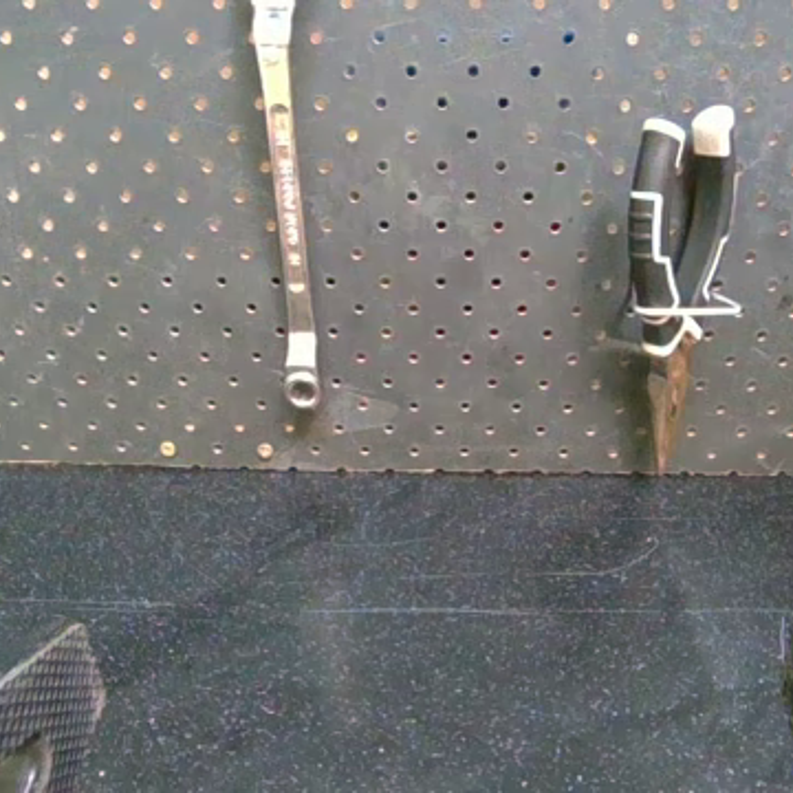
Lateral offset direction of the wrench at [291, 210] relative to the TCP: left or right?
left

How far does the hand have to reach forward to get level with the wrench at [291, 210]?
9.7in

